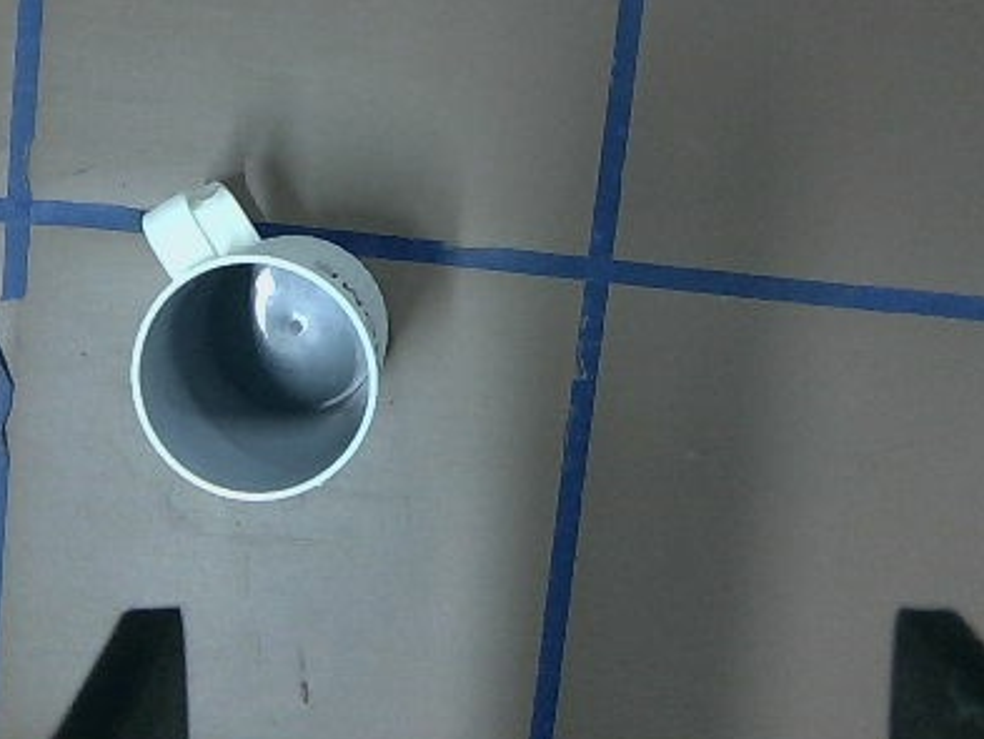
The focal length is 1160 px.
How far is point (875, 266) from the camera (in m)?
0.47
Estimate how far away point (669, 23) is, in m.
0.47
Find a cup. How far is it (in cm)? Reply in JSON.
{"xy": [264, 339], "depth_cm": 48.0}
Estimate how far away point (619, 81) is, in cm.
46.9
